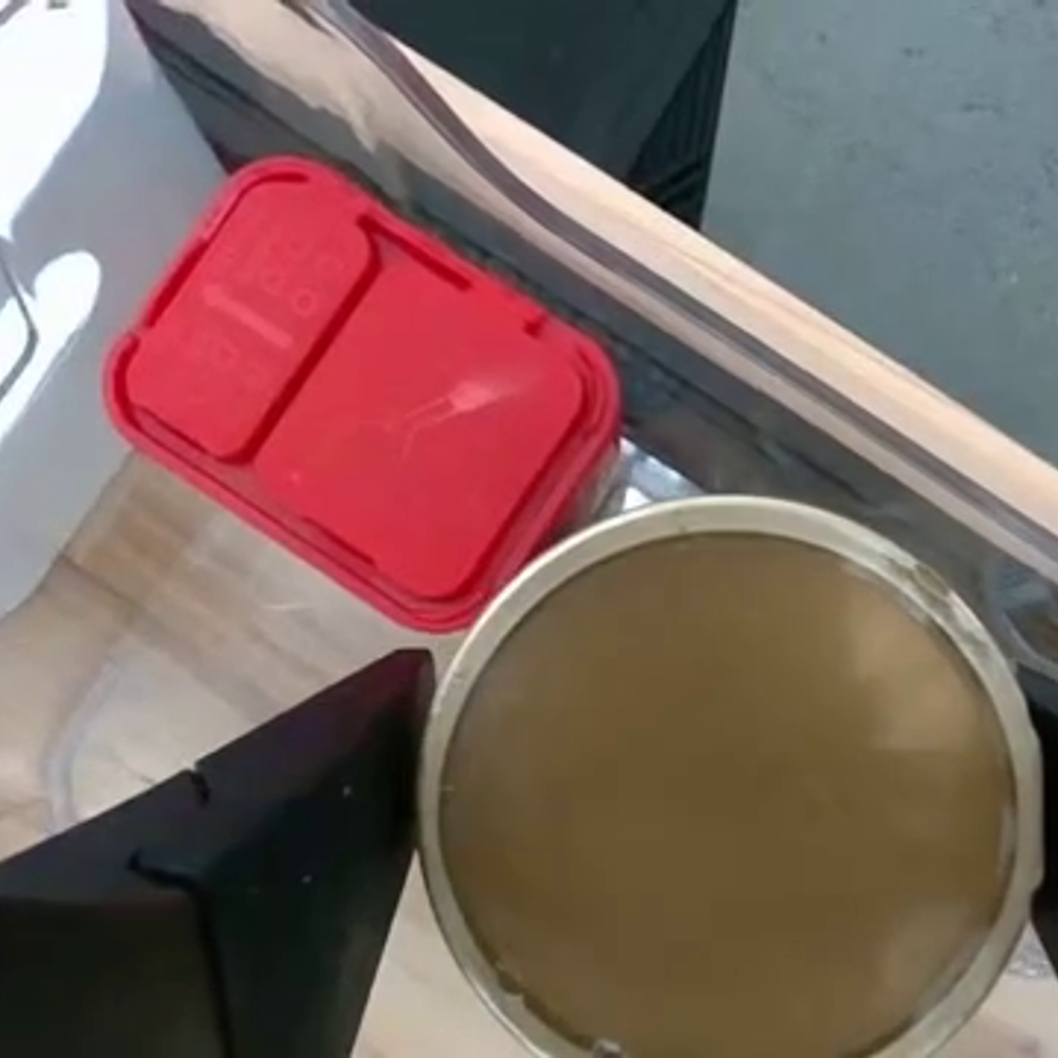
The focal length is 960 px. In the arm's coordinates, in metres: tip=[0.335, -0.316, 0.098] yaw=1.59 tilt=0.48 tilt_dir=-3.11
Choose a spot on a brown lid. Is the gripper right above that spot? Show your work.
Brown lid: at (730, 780)
Going straight down, the gripper lands at: (711, 698)
Offset right in the image: about -0.001 m
Offset up in the image: about -0.006 m
Image right, in the arm's axes = (cos(yaw), sin(yaw)) = (cos(1.59), sin(1.59)) = (-0.019, 1.000)
Image up, in the arm's axes = (-sin(yaw), cos(yaw)) = (-1.000, -0.019)
Move = offset right * image right + offset up * image up = -0.001 * (-0.019, 1.000) + (-0.006) * (-1.000, -0.019) = (0.006, -0.001) m
New position = tip + move = (0.335, -0.316) + (0.006, -0.001) = (0.341, -0.317) m
Distance to move = sqrt(0.006^2 + (-0.001)^2) = 0.006 m
Lined up (within 0.02 m)? 0.006 < 0.02, so yes
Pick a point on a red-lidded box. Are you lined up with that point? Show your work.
Red-lidded box: at (362, 383)
Going straight down, the gripper lands at: (711, 698)
Offset right in the image: about -0.047 m
Offset up in the image: about 0.042 m
Image right, in the arm's axes = (cos(yaw), sin(yaw)) = (cos(1.59), sin(1.59)) = (-0.019, 1.000)
Image up, in the arm's axes = (-sin(yaw), cos(yaw)) = (-1.000, -0.019)
Move = offset right * image right + offset up * image up = -0.047 * (-0.019, 1.000) + 0.042 * (-1.000, -0.019) = (-0.041, -0.048) m
New position = tip + move = (0.335, -0.316) + (-0.041, -0.048) = (0.294, -0.364) m
Distance to move = sqrt((-0.041)^2 + (-0.048)^2) = 0.063 m
Lined up (within 0.02 m)? 0.063 >= 0.02, so no
